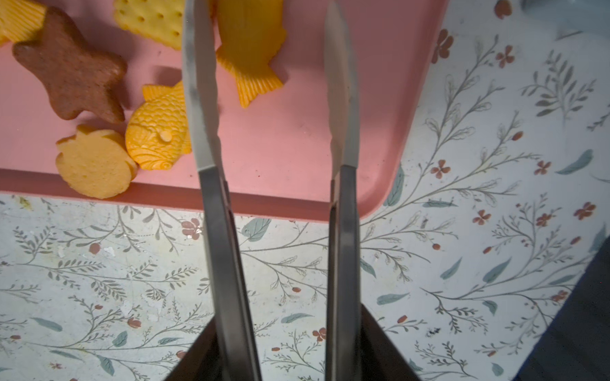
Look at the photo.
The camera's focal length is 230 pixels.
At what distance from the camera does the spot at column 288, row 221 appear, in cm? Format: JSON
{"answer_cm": 18.3}
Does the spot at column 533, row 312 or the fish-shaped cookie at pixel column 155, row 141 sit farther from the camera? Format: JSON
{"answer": "spot at column 533, row 312"}
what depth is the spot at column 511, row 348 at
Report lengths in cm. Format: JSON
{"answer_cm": 27.4}
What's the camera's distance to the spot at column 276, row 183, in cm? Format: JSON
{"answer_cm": 16.6}
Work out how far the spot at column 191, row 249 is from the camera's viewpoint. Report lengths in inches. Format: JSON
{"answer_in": 7.2}
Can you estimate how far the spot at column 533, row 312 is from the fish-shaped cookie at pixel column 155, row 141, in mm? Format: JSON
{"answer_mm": 379}
